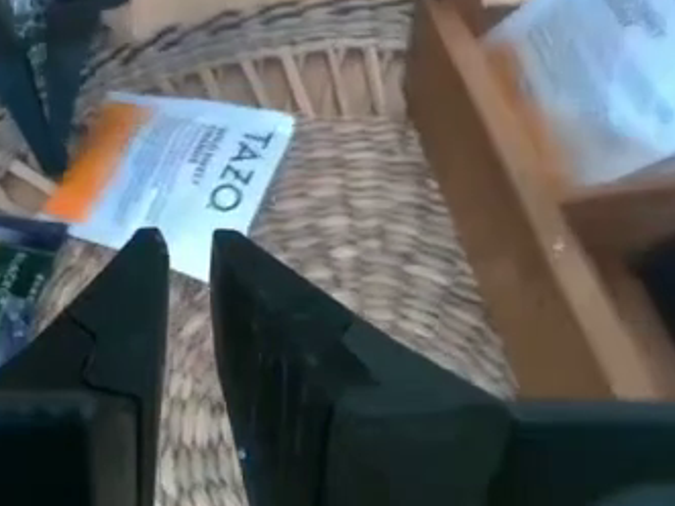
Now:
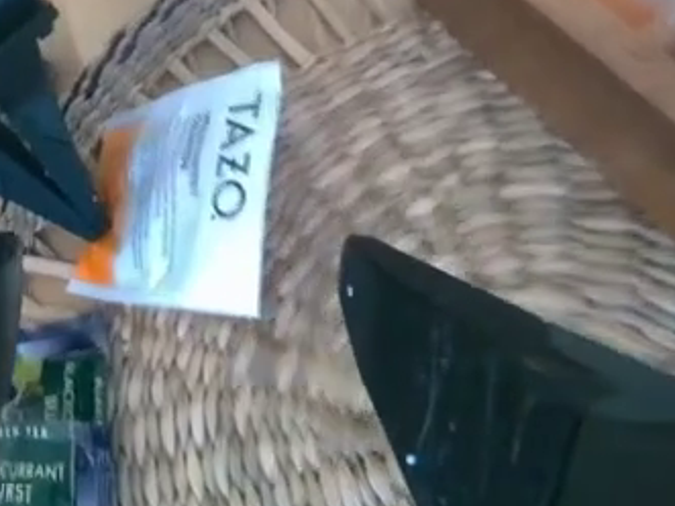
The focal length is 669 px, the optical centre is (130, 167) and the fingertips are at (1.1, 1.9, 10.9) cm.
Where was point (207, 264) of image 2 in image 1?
[186, 236]
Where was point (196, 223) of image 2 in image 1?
[190, 206]
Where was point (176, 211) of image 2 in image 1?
[172, 190]
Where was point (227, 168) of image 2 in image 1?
[231, 175]
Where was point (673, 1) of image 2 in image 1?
[577, 176]
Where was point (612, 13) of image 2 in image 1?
[539, 168]
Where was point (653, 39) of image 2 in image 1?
[555, 194]
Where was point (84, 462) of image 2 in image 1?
[6, 325]
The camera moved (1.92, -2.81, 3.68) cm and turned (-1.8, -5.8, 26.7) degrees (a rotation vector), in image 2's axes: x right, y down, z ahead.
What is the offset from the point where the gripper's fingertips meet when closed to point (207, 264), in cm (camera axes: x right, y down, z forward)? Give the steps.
Same point in image 1: (186, 236)
Lens distortion: small
Without the rotation = (186, 236) rotated by (1.8, 5.8, -26.7) degrees = (273, 168)
Disparity in y = 168 - 264 = -96 px
Pixels from centre = 168 - 167 = 1 px
Depth = (focal length * move down - pixels from centre * move ahead) / disparity = (669 * (-2.81) - 1 * 3.68) / (-96) = (-1879.89 - 3.68) / (-96) = -1883.57 / (-96) = 19.6 cm
Right of the camera = (x - centre x) * depth / focal length = (207 - 130) * 19.6 / 669 = 2.3 cm
Down from the camera = (y - centre y) * depth / focal length = (264 - 167) * 19.6 / 669 = 2.8 cm
From the fingertips = (right, down, depth) - fingertips = (2.3, 2.8, 19.6) - (1.1, 1.9, 10.9) = (1.2, 0.9, 8.7) cm
Between the fingers? no
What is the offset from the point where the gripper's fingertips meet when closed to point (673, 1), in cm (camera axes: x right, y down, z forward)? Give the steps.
Same point in image 1: (577, 176)
Lens distortion: small
Without the rotation = (577, 176) rotated by (1.8, 5.8, -26.7) degrees = (629, -79)
Disparity in y = -79 - 1 = -80 px
Pixels from centre = -79 - 167 = -246 px
Depth = (focal length * move down - pixels from centre * move ahead) / disparity = (669 * (-2.81) - (-246) * 3.68) / (-80) = (-1879.89 - (-905.28)) / (-80) = -974.61 / (-80) = 12.2 cm
Right of the camera: about 10.1 cm
Down from the camera: about -3.1 cm
From the fingertips = (right, down, depth) - fingertips = (10.1, -3.1, 12.2) - (1.1, 1.9, 10.9) = (9.0, -5.0, 1.3) cm
Between the fingers? no
